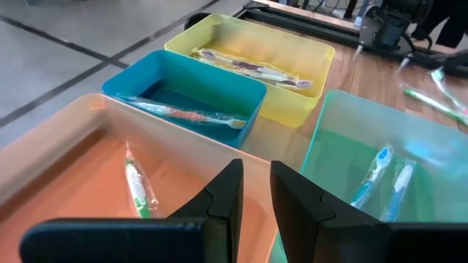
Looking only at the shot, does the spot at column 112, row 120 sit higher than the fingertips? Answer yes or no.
Yes
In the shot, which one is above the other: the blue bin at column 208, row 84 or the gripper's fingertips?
The blue bin at column 208, row 84
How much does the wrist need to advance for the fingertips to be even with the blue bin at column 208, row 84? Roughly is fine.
Approximately 11 inches
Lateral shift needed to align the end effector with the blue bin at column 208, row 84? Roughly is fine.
Left: 2 inches
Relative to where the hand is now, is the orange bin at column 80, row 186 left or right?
Left
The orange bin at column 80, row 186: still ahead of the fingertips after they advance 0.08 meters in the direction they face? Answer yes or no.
Yes
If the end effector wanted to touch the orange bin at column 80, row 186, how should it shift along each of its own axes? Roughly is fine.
Left: 7 inches; down: 4 inches; forward: 5 inches
